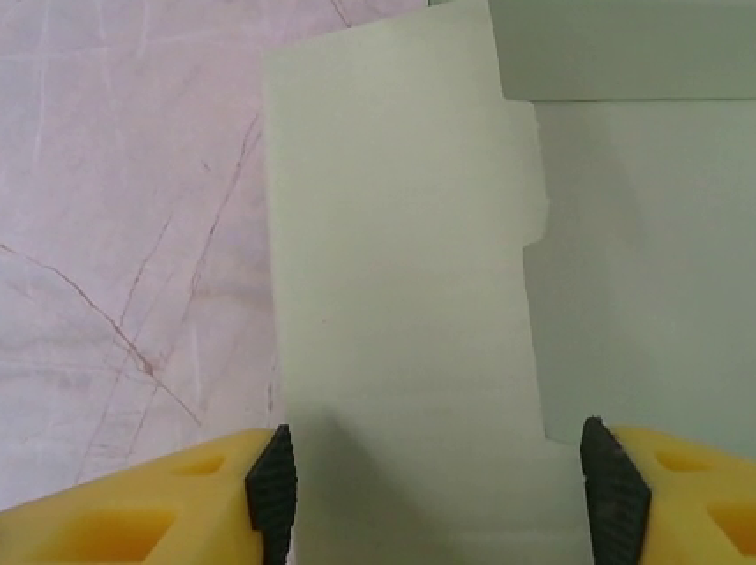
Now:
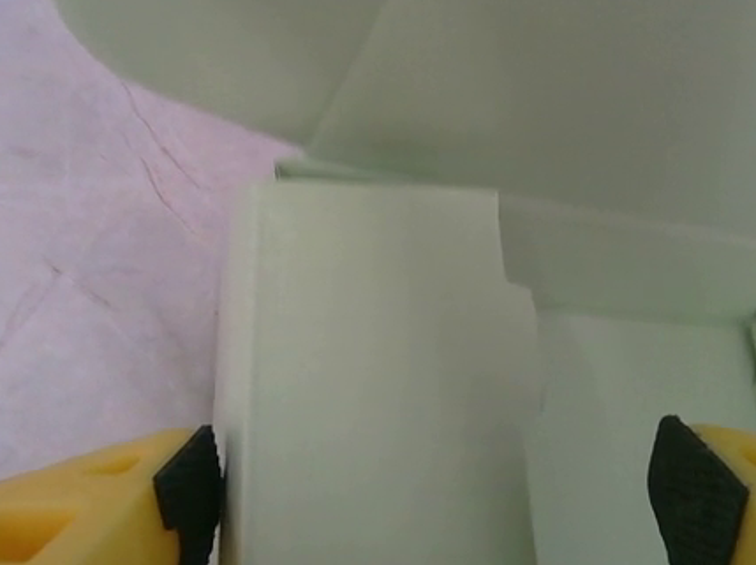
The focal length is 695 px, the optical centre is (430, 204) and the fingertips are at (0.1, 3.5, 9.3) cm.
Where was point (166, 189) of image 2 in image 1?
[352, 18]
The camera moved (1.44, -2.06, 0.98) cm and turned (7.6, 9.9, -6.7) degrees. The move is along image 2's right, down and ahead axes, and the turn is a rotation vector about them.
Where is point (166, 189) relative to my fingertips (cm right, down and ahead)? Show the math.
Match in image 1: (352, 18)
Lens distortion: small
Without the rotation = (352, 18) rotated by (-7.6, -9.9, 6.7) degrees = (248, 95)
Disparity in y = 95 − 189 = -94 px
Pixels from centre = 95 − 204 = -109 px
Depth = (focal length × move down − pixels from centre × move ahead) ÷ disparity = (695 × (-2.06) − (-109) × 0.98) ÷ (-94) = (-1431.7 − (-106.82)) ÷ (-94) = -1324.88 ÷ (-94) = 14.1 cm
Right of the camera = (x − centre x) × depth ÷ focal length = (166 − 430) × 14.1 ÷ 695 = -5.4 cm
Down from the camera = (y − centre y) × depth ÷ focal length = (189 − 204) × 14.1 ÷ 695 = -0.3 cm
From the fingertips = (right, down, depth) − fingertips = (-5.4, -0.3, 14.1) − (0.1, 3.5, 9.3) = (-5.5, -3.8, 4.8) cm
Would closing now pinch that exact spot? no
